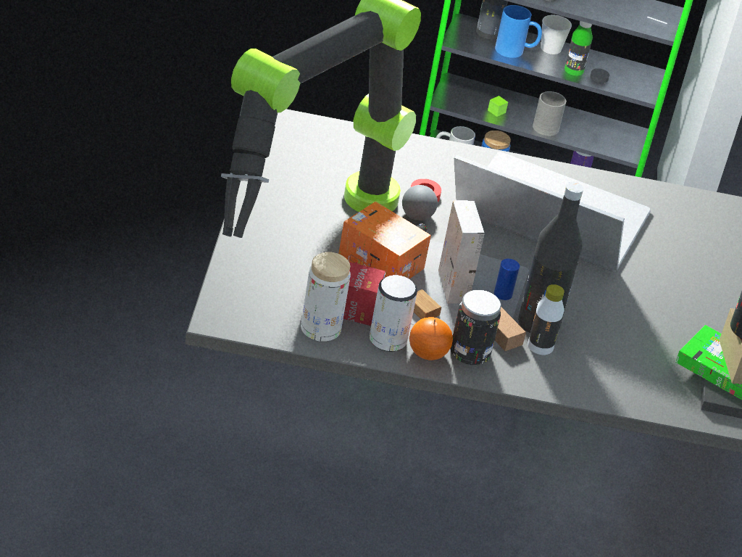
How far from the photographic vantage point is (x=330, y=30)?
3.013 metres

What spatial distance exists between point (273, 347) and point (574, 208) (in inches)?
21.98

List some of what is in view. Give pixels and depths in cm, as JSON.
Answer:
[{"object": "jar", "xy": [476, 327], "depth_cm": 299.2}, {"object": "laptop", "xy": [541, 205], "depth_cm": 320.4}]

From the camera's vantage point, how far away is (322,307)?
299.1 centimetres

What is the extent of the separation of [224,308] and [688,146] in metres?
1.710

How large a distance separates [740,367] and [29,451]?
1.554m

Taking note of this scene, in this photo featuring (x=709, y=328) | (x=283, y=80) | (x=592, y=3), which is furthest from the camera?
(x=592, y=3)

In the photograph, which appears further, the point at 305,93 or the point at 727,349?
the point at 305,93

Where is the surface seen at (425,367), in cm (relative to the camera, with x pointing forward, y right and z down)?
(303.4, 9.3, 15.1)

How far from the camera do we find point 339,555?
3.661 meters

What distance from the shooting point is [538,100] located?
4704 mm

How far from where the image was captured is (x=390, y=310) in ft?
9.803

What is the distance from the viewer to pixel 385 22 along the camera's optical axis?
9.933 feet

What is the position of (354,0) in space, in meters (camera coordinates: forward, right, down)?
(5.346, -0.049, -0.832)

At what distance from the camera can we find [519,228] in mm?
3328

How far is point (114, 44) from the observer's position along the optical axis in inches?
196.29

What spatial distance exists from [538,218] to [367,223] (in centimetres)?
31.9

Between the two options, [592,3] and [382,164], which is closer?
[382,164]
